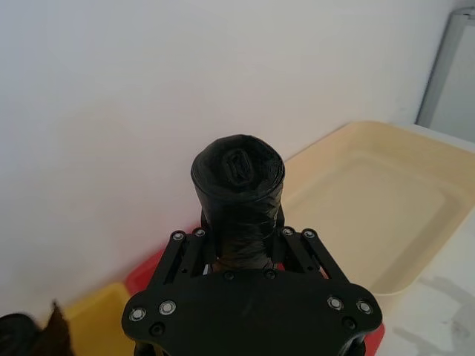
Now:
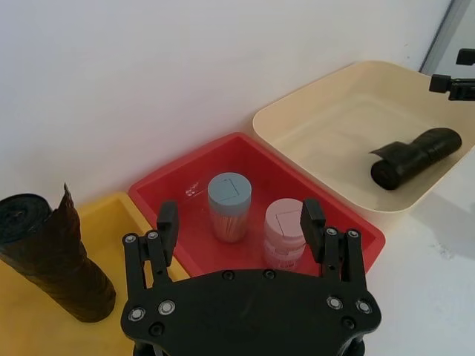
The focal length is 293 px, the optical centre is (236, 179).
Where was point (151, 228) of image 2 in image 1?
hidden
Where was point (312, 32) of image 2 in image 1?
[300, 107]
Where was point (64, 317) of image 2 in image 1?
out of view
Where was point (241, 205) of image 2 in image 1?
hidden
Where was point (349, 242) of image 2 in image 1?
on the gripper
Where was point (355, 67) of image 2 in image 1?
[347, 129]
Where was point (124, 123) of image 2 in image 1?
[119, 217]
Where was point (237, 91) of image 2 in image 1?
hidden
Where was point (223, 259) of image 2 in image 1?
hidden
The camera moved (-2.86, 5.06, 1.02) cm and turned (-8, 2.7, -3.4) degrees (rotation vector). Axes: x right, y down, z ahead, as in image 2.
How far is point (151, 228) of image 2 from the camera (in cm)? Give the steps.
Match in image 1: hidden, so can't triangulate
Estimated depth: about 31.5 cm
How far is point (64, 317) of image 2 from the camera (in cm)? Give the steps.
Match in image 1: out of view, so can't triangulate
Estimated depth: about 31.1 cm
